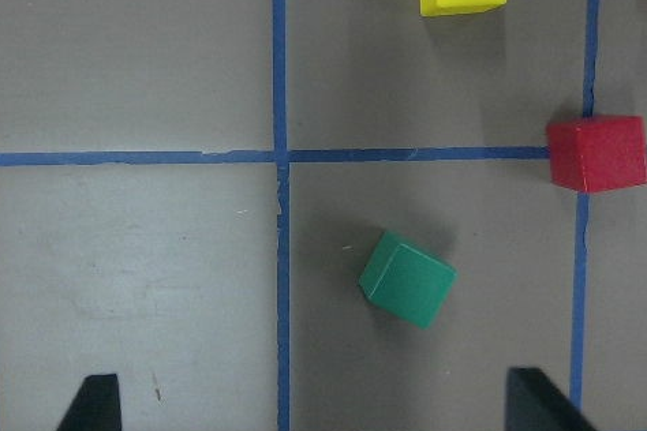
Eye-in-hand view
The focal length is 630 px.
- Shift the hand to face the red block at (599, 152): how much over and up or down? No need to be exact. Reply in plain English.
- 23 cm to the right and 3 cm up to line up with the red block at (599, 152).
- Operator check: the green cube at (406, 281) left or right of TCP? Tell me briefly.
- right
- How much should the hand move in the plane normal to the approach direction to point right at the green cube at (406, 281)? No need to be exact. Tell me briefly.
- It's 9 cm to the right and 7 cm down.
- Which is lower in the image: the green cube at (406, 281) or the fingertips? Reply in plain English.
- The fingertips are lower in the image.
